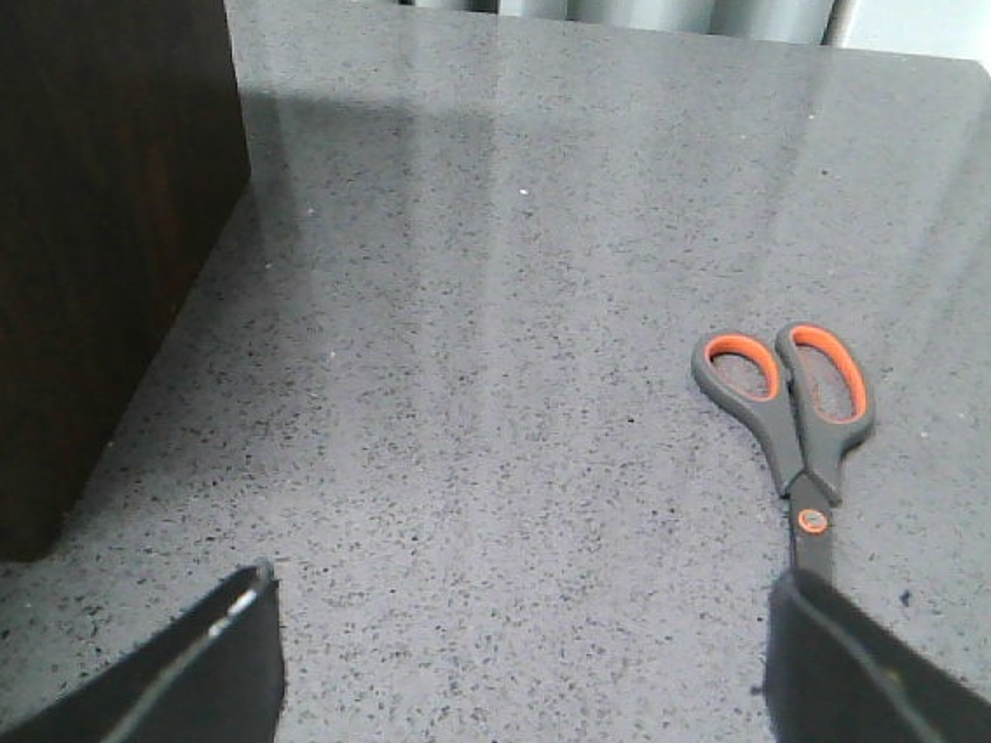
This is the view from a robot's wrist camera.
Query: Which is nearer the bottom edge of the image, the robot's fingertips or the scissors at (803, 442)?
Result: The robot's fingertips.
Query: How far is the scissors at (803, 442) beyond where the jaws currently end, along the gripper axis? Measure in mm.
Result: 227mm.
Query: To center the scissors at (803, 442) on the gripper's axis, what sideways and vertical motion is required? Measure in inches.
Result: Right 4.5in, down 2.9in.
